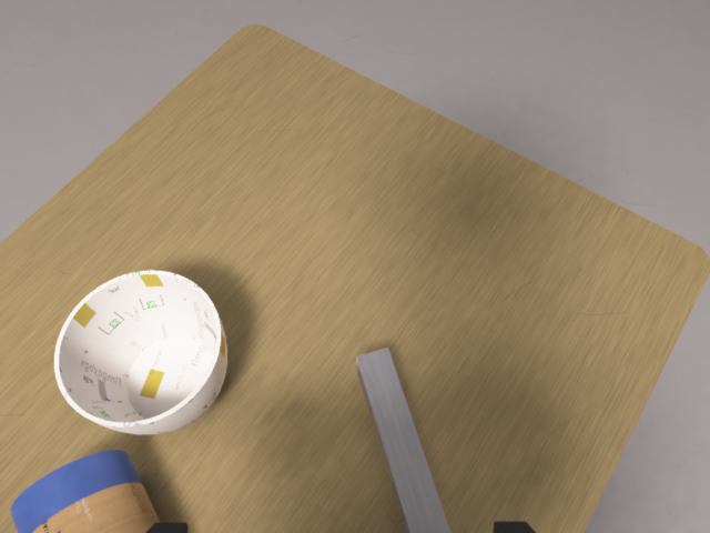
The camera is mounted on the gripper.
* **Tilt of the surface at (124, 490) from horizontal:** 60°
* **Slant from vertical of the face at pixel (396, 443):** 90°
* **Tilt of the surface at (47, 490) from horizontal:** 4°
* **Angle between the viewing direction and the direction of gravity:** 28°
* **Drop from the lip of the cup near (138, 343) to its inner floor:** 47mm
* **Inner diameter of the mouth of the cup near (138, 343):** 63mm
